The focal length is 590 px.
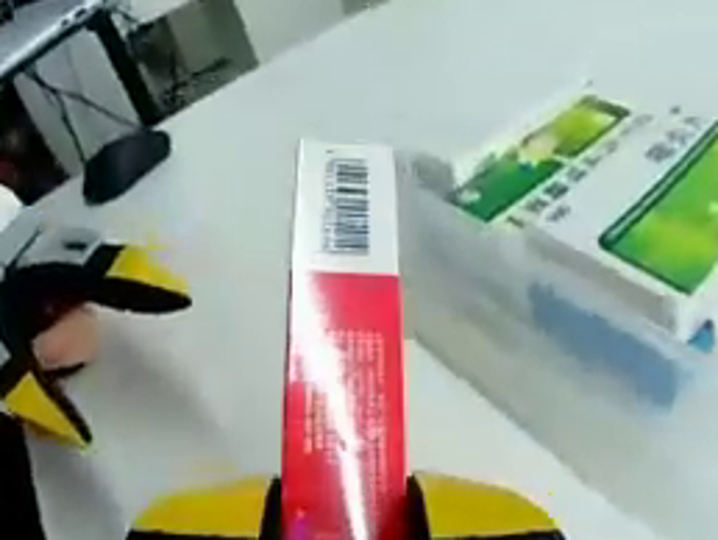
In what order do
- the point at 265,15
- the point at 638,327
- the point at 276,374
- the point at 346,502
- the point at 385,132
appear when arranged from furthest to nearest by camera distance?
the point at 265,15
the point at 385,132
the point at 276,374
the point at 638,327
the point at 346,502

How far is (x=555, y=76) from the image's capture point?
17.35 inches

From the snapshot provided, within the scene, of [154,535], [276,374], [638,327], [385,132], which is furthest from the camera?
[385,132]

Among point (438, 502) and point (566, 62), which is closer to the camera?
point (438, 502)

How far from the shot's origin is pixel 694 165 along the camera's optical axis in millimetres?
226

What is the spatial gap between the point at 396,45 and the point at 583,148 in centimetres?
36.0

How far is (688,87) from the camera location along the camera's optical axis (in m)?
0.376

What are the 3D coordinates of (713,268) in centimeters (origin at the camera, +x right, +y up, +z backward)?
(12.9, -0.2, -18.7)

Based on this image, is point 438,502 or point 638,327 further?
point 638,327

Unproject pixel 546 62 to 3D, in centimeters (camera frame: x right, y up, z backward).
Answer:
(16.2, 17.4, -46.1)

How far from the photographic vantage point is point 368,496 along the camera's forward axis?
106 mm

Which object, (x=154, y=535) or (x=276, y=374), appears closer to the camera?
(x=154, y=535)

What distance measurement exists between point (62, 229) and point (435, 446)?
22.6 centimetres

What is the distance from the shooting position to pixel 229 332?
0.335 meters

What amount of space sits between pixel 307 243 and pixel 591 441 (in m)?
0.163

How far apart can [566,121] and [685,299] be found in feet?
0.445

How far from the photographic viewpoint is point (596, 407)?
233mm

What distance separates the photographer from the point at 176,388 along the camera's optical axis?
12.36 inches

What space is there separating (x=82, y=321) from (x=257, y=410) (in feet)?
0.433

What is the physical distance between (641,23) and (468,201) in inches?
13.93

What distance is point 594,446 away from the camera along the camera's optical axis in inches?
8.71

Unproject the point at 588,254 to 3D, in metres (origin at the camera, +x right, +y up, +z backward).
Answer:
(0.087, 0.005, -0.211)

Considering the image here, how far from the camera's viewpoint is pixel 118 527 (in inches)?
10.01
